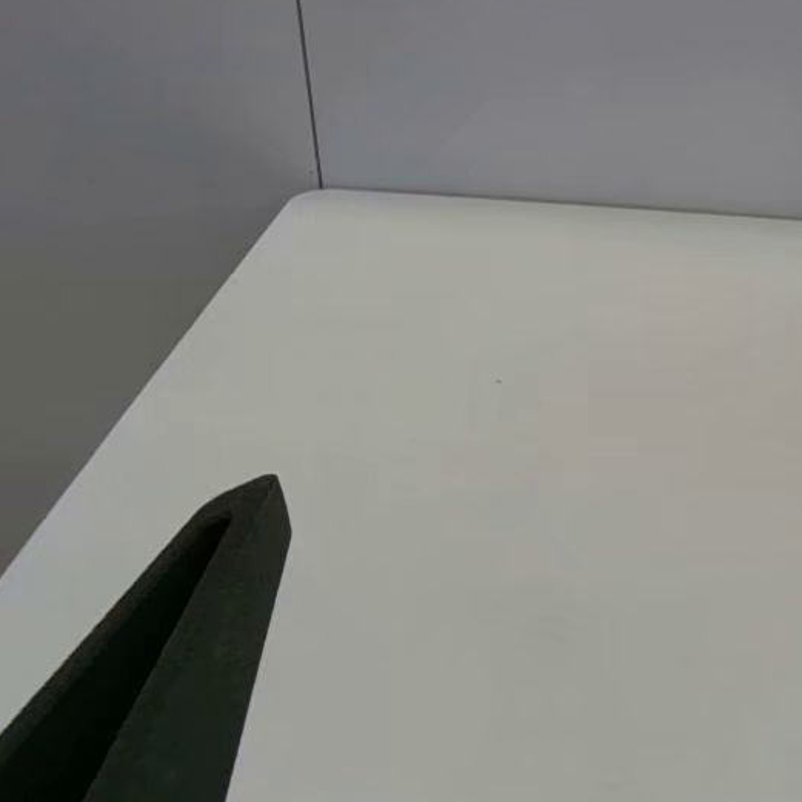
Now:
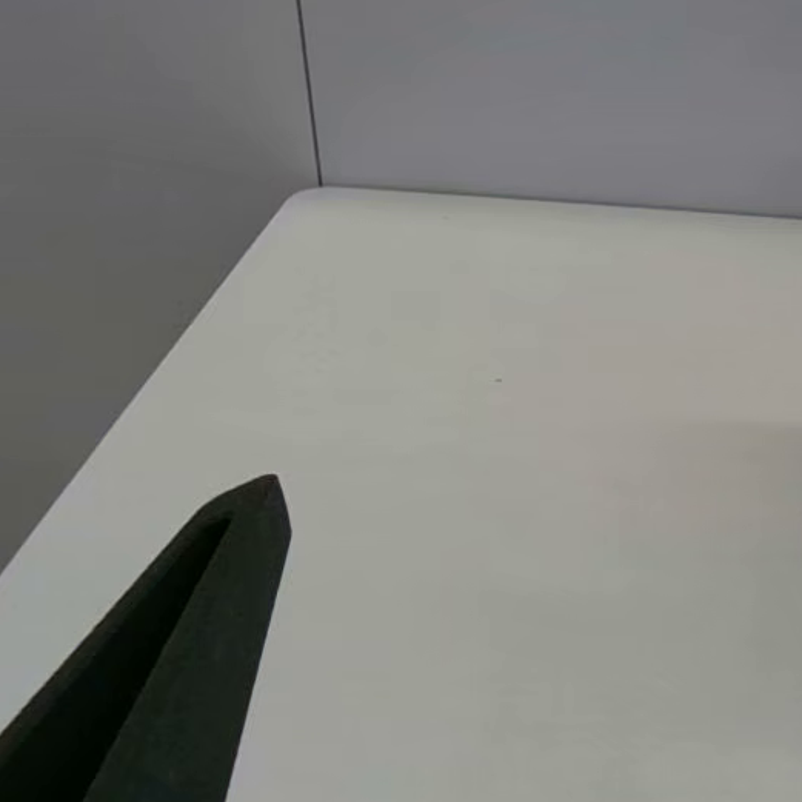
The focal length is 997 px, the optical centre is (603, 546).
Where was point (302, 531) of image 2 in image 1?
[302, 532]
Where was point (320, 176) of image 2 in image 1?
[321, 178]
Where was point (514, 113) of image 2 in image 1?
[514, 114]
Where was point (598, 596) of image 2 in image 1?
[597, 597]
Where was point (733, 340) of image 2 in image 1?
[732, 341]
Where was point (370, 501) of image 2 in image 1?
[369, 502]
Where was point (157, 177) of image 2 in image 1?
[158, 180]
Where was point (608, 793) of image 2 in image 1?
[607, 793]
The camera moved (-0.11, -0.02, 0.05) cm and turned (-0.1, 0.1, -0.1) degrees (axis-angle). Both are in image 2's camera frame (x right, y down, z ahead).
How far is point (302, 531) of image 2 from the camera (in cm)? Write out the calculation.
Match in image 1: (302, 532)
Lens distortion: small
Corrected for the turn = (302, 532) rotated by (0.1, -0.1, 0.1) degrees = (300, 530)
Shift in x = 300 - 302 = -2 px, too small to triangulate
Estimated depth ≈ 41.5 cm
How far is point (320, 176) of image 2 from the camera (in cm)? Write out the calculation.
Match in image 1: (321, 178)
Lens distortion: small
Corrected for the turn = (321, 178) rotated by (0.1, -0.1, 0.1) degrees = (320, 175)
Shift in y = 175 - 176 = -1 px, too small to triangulate
Estimated depth ≈ 69.7 cm
